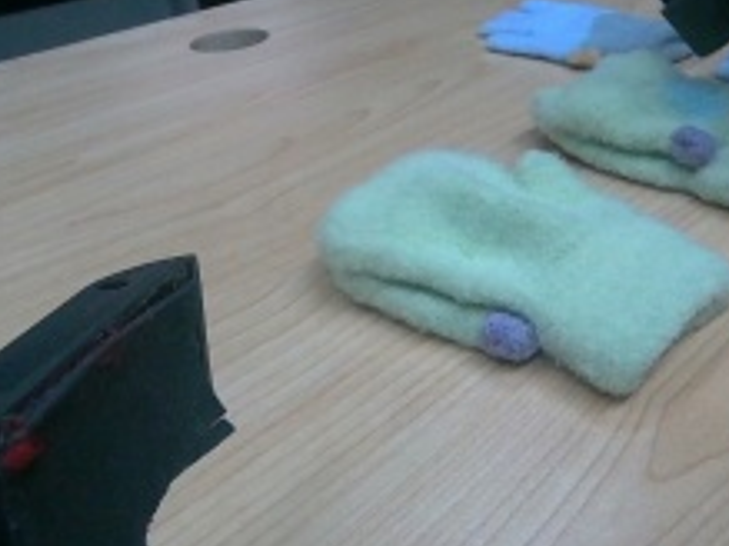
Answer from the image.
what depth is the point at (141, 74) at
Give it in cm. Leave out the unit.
43.8

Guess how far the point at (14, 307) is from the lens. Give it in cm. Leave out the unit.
24.6

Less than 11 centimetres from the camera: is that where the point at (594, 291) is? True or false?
False.

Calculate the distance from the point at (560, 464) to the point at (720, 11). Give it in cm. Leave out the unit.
16.9

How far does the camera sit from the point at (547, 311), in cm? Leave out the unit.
18.4

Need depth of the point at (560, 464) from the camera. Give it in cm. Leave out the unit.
16.2

